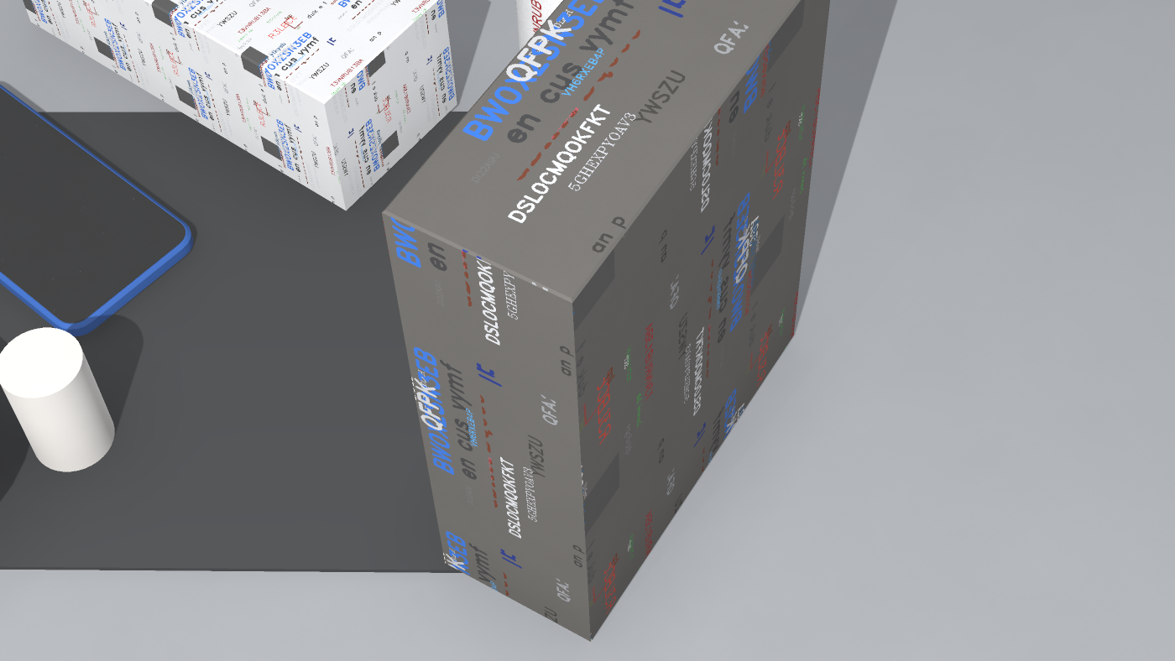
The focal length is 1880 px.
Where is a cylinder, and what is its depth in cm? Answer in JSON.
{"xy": [56, 399], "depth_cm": 70.8}
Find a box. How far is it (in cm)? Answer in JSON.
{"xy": [604, 282], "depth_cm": 54.1}
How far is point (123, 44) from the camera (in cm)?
84.5
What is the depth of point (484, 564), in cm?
69.7
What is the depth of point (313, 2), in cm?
79.8
